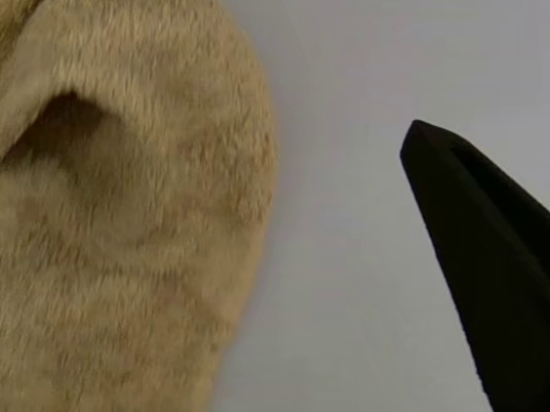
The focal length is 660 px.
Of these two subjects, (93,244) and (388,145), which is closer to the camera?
(93,244)

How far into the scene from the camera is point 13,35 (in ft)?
0.436

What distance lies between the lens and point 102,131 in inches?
5.24

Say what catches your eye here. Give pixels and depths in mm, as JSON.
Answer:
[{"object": "towel", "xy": [46, 184], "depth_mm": 144}]

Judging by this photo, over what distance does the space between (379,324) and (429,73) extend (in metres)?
0.084

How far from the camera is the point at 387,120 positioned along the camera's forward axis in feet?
0.732

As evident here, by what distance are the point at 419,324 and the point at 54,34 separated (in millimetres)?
145

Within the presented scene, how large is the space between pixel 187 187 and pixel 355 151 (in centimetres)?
7.4

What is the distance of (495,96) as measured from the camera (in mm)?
234

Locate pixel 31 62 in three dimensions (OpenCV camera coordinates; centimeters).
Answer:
(-4.9, -2.9, 12.6)

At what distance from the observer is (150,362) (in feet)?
0.590

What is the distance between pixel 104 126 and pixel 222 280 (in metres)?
0.066

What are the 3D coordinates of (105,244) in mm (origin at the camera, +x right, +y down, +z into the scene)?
(-43, 10, 162)

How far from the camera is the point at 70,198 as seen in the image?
146mm

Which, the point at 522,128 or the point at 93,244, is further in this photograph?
the point at 522,128

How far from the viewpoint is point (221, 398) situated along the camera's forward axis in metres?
0.198

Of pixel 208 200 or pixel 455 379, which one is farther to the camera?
pixel 455 379

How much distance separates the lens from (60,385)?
0.567 ft
